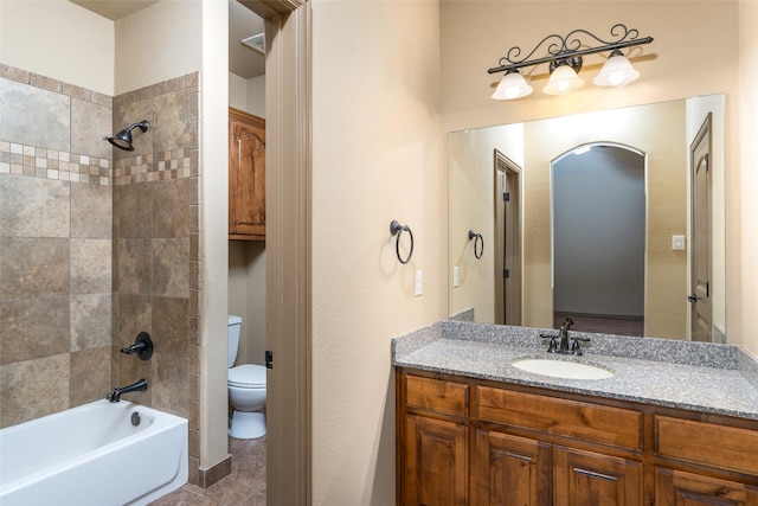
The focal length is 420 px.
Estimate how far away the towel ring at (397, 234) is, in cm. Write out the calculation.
Edges: (396, 220), (407, 263)
Real size ≈ 19.1 cm
Size in pixels = √((407 − 396)² + (263 − 220)²) = 44 px
Depth = focal length × real size / size in pixels = 420 × 19.1 / 44 = 182.3 cm
